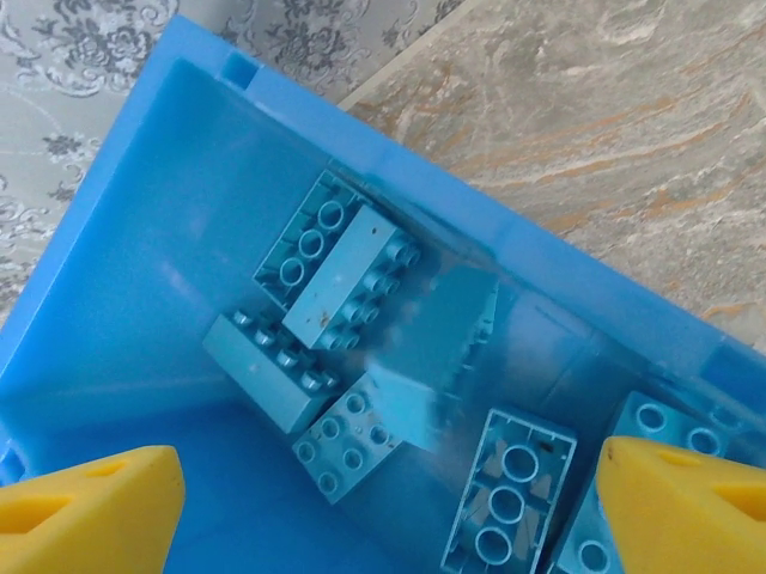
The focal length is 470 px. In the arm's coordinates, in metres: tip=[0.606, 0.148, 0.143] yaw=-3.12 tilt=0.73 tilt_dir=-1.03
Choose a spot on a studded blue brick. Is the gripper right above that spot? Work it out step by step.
Studded blue brick: at (522, 460)
Going straight down, the gripper lands at: (487, 420)
Gap right in the image ≈ 0.012 m
Gap up in the image ≈ -0.015 m
Image right, in the arm's axes = (cos(yaw), sin(yaw)) = (cos(-3.12), sin(-3.12)) = (-1.000, -0.022)
Image up, in the arm's axes = (-sin(yaw), cos(yaw)) = (0.022, -1.000)
Move = gap right * image right + gap up * image up = 0.012 * (-1.000, -0.022) + (-0.015) * (0.022, -1.000) = (-0.012, 0.015) m
Goal = tip + move = (0.606, 0.148) + (-0.012, 0.015) = (0.594, 0.163) m
Length of the move = sqrt((-0.012)^2 + 0.015^2) = 0.019 m
Lined up (within 0.02 m)? 0.019 < 0.02, so yes
